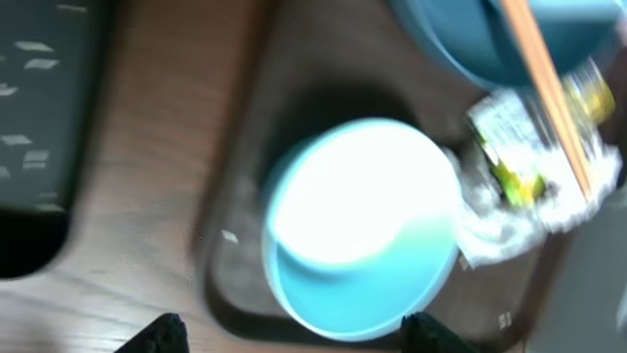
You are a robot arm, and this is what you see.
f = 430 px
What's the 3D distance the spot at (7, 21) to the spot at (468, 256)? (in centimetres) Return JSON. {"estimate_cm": 32}
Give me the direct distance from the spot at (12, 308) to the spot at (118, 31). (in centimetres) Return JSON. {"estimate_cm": 15}
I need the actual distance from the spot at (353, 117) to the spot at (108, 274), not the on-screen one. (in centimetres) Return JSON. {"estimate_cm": 16}
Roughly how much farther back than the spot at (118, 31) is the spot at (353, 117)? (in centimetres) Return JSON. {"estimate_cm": 6}
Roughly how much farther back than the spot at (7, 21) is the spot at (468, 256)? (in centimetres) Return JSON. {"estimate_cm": 15}
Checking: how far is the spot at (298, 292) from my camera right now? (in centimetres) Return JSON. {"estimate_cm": 24}
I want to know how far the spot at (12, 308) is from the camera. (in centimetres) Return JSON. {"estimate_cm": 20}
